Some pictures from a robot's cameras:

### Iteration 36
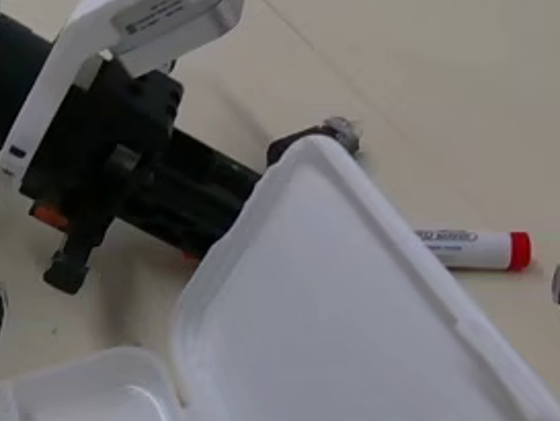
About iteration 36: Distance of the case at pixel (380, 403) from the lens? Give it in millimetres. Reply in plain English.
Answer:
It's 197 millimeters away.
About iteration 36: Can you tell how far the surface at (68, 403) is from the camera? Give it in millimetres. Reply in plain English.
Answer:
That's 265 millimeters.

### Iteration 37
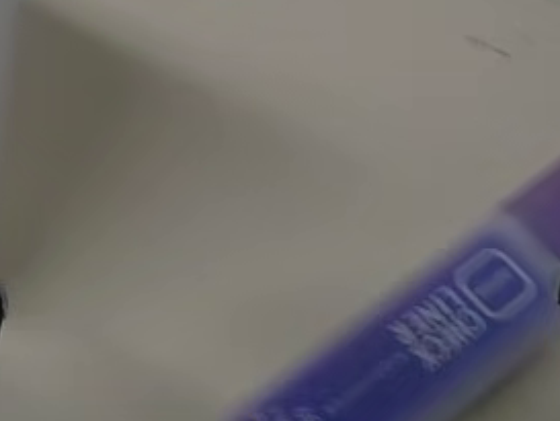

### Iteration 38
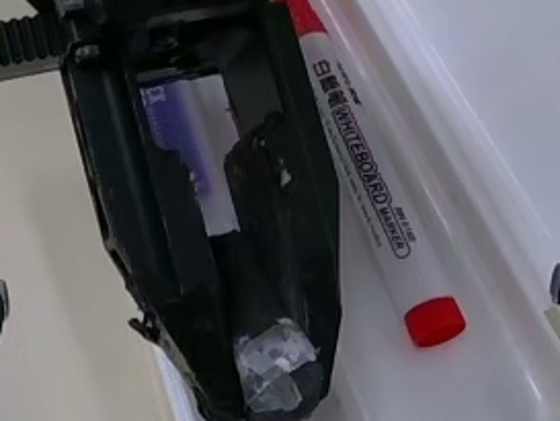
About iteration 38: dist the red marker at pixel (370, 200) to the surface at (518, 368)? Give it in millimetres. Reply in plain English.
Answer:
They're about 56 millimeters apart.
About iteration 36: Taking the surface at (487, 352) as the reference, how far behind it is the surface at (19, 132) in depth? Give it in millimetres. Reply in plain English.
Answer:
Around 83 millimeters deeper.
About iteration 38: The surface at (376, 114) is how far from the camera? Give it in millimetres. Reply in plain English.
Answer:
242 millimeters.
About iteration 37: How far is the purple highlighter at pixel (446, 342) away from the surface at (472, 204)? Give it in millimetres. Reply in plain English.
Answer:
It comes to 42 millimeters.
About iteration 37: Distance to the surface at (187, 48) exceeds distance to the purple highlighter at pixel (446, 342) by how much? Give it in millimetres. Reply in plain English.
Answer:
Around 44 millimeters deeper.
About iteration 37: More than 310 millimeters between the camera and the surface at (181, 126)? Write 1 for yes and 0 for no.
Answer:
0
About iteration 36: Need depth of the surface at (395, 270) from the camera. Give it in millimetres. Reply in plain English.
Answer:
It's 200 millimeters away.
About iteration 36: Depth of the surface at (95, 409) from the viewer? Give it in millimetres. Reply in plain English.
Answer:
I'd estimate 263 millimeters.
